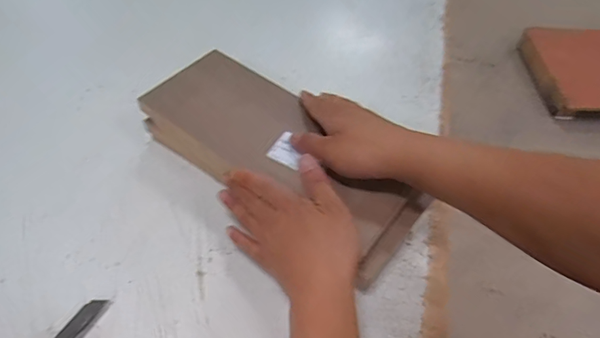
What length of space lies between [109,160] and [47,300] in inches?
6.80

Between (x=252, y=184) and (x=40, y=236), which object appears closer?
(x=252, y=184)

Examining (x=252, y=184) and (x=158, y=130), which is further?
(x=158, y=130)

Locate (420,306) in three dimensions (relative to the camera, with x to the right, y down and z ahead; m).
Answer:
(0.117, 0.134, 0.423)

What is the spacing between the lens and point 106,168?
511 millimetres

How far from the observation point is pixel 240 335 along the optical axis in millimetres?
399

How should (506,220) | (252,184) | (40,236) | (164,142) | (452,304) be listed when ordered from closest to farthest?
(506,220) → (252,184) → (40,236) → (164,142) → (452,304)

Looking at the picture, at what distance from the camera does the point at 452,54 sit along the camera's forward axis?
196.0cm

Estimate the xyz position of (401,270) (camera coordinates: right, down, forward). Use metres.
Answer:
(0.105, 0.105, 0.447)

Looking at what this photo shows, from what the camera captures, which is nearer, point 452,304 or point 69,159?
point 69,159

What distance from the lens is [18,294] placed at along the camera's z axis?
0.414 metres

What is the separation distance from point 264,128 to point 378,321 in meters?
0.225

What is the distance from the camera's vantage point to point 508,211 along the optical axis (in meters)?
0.337

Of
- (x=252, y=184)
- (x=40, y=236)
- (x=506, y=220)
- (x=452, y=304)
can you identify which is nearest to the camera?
(x=506, y=220)

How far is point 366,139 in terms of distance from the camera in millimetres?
384

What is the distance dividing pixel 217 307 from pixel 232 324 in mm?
22

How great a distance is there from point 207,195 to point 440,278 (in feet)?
0.862

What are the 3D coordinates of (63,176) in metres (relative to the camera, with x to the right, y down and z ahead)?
(-0.278, 0.009, 0.510)

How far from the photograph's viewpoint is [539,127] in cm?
183.0

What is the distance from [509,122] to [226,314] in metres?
1.724

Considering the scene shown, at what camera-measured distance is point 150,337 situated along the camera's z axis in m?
0.395

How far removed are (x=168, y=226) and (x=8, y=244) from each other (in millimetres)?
161

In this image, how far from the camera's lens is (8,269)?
429 millimetres
